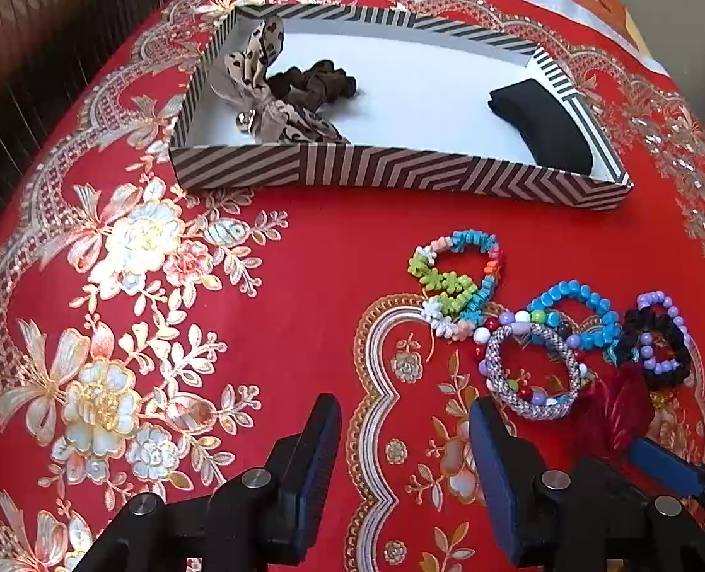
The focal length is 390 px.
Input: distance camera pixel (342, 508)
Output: 15.8 cm
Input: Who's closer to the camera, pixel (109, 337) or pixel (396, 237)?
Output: pixel (109, 337)
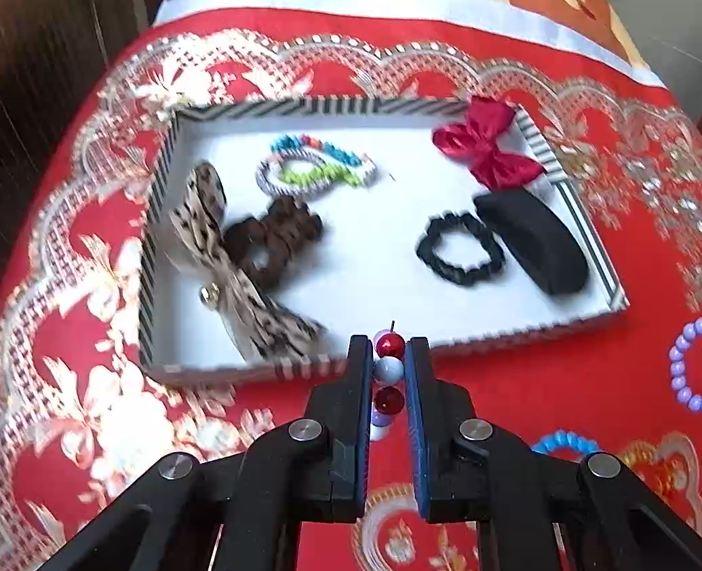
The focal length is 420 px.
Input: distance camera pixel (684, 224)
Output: 36.4 cm
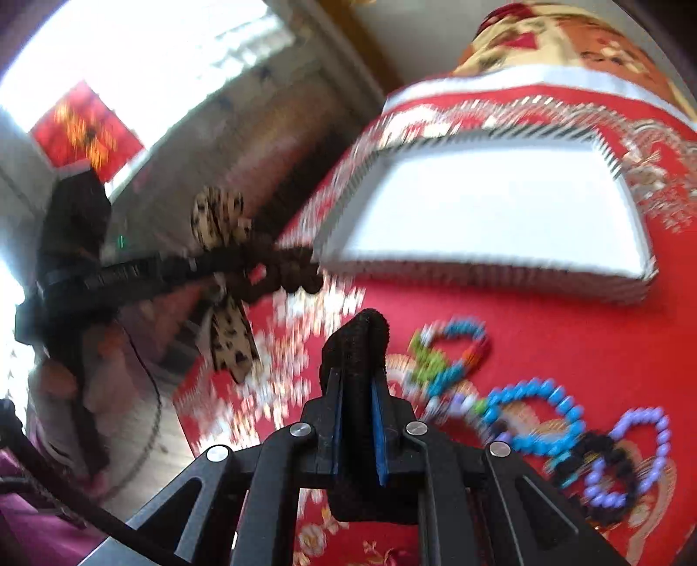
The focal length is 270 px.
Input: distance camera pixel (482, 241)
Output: 22.2 cm
